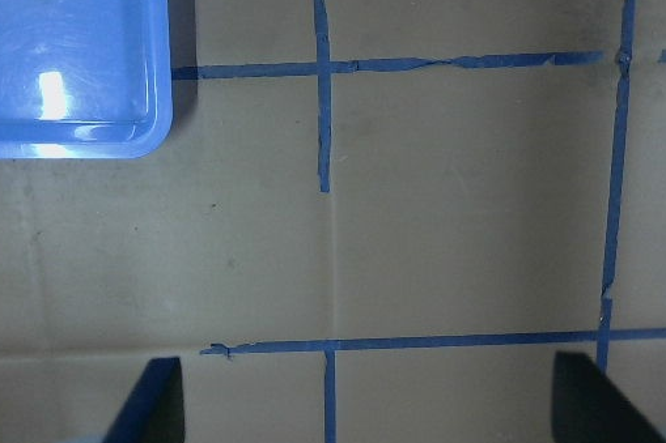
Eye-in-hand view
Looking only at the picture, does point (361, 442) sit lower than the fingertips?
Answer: Yes.
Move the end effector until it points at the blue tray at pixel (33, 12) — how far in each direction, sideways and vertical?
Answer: You point straight at the blue tray after moving 23.3 cm to the left and 12.8 cm up.
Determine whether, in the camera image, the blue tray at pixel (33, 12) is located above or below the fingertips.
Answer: In the camera image, the blue tray at pixel (33, 12) is above the fingertips.
